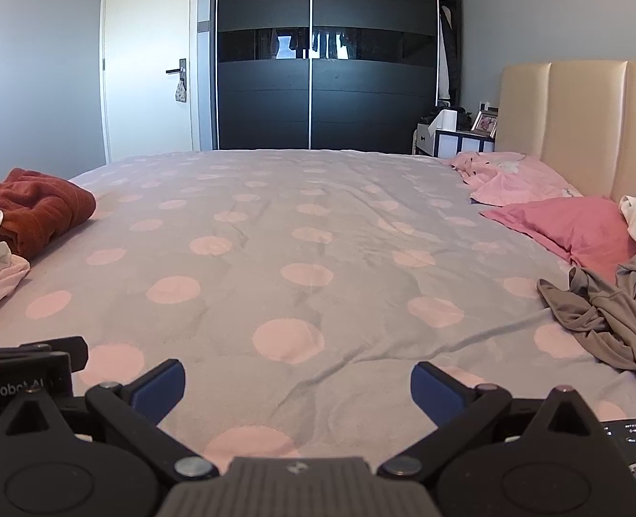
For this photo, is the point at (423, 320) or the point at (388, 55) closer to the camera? the point at (423, 320)
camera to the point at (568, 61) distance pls 0.93 metres
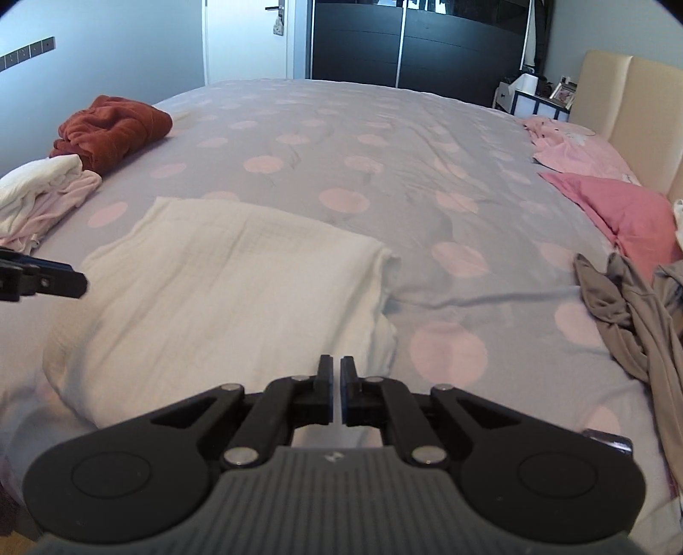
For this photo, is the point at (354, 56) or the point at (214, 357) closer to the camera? the point at (214, 357)
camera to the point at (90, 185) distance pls 0.42 metres
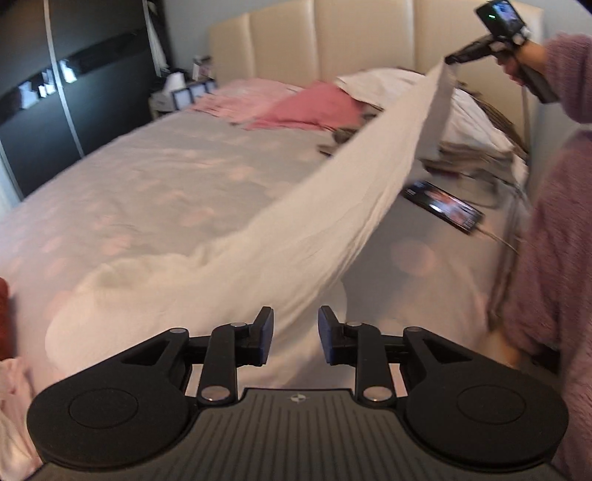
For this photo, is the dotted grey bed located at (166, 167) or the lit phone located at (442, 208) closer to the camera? the lit phone
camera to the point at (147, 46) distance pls 1.73 metres
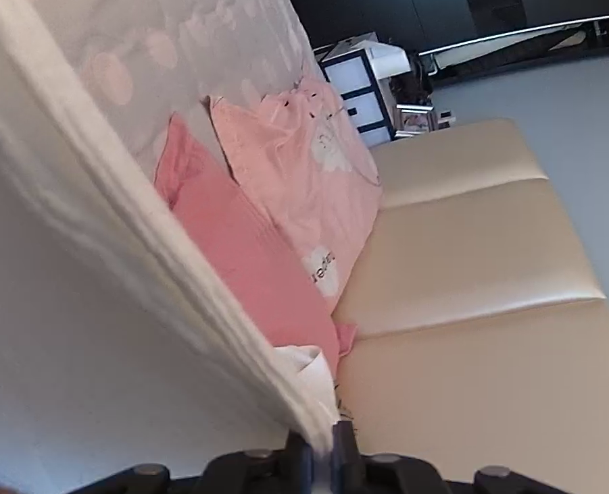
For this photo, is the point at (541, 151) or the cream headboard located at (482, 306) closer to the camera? the cream headboard located at (482, 306)
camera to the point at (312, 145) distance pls 0.99 metres
